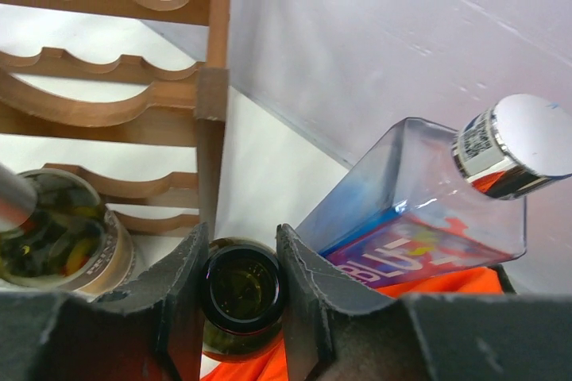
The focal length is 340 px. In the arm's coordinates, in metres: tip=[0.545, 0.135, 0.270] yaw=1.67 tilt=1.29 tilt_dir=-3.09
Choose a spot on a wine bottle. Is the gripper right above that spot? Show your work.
Wine bottle: at (52, 240)
Going straight down, the gripper lands at: (213, 295)
Error right in the picture ≈ -0.101 m
Error up in the picture ≈ 0.007 m
Picture right, in the arm's axes = (cos(yaw), sin(yaw)) = (cos(1.67), sin(1.67)) = (-0.099, 0.995)
Picture up, in the arm's axes = (-sin(yaw), cos(yaw)) = (-0.995, -0.099)
Move = error right · picture right + error up · picture up = -0.101 · (-0.099, 0.995) + 0.007 · (-0.995, -0.099) = (0.003, -0.101) m
Target = tip + move = (0.545, 0.135) + (0.003, -0.101) = (0.548, 0.034) m
Length of the move = √(0.003² + (-0.101)²) = 0.101 m
Lined up (within 0.02 m)? 0.101 ≥ 0.02, so no
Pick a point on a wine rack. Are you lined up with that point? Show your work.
Wine rack: at (173, 115)
Going straight down, the gripper lands at: (213, 295)
Error right in the picture ≈ -0.035 m
Error up in the picture ≈ 0.056 m
Picture right, in the arm's axes = (cos(yaw), sin(yaw)) = (cos(1.67), sin(1.67)) = (-0.099, 0.995)
Picture up, in the arm's axes = (-sin(yaw), cos(yaw)) = (-0.995, -0.099)
Move = error right · picture right + error up · picture up = -0.035 · (-0.099, 0.995) + 0.056 · (-0.995, -0.099) = (-0.052, -0.040) m
Target = tip + move = (0.545, 0.135) + (-0.052, -0.040) = (0.493, 0.095) m
Length of the move = √((-0.052)² + (-0.040)²) = 0.066 m
Lined up (within 0.02 m)? 0.066 ≥ 0.02, so no
